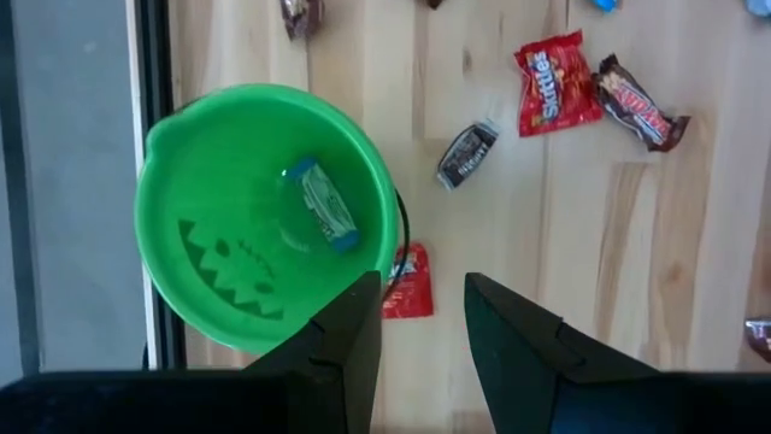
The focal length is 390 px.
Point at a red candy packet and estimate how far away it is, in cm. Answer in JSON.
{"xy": [560, 106], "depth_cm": 33.2}
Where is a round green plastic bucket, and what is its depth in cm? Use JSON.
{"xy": [245, 264], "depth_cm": 32.2}
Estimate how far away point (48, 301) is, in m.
1.36
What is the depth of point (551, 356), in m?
0.06
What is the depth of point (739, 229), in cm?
34.1
